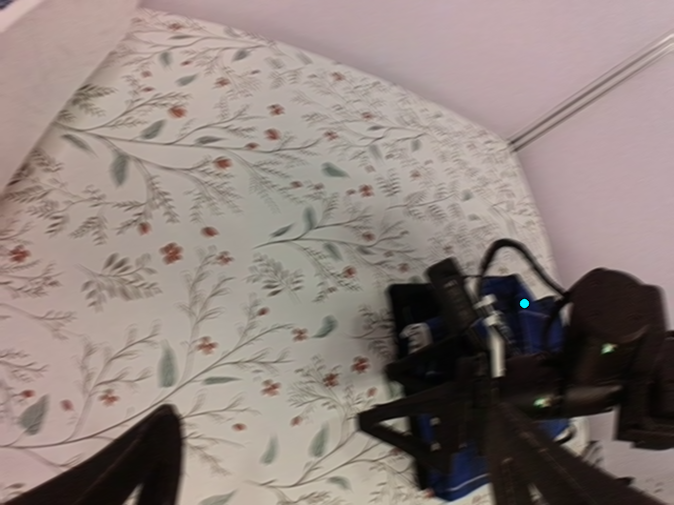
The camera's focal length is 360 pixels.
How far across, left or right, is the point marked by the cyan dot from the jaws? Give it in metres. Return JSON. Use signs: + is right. {"right_m": 0.241}
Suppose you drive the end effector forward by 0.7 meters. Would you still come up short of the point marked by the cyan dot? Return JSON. {"result": false}
